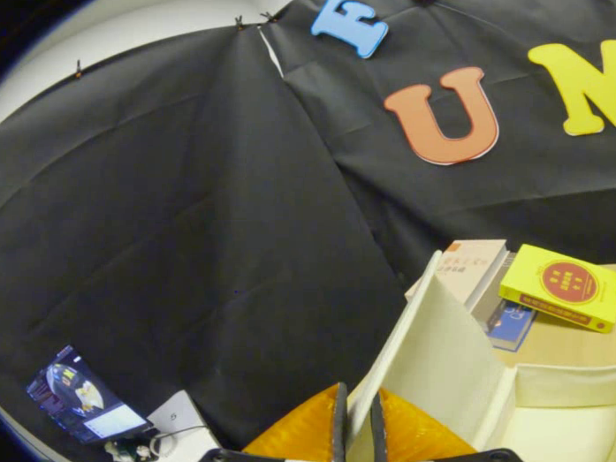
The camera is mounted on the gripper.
which is nearer, the spot at pixel (x=461, y=148) or the yellow book at (x=565, y=286)
the yellow book at (x=565, y=286)

which is nearer, the spot at pixel (x=287, y=371) or the spot at pixel (x=151, y=325)
the spot at pixel (x=151, y=325)

which is nearer, the spot at pixel (x=546, y=363) or the spot at pixel (x=470, y=154)
the spot at pixel (x=546, y=363)

What's the camera depth reading for the spot at pixel (x=139, y=246) in centimetres?
roughly 76.7 cm

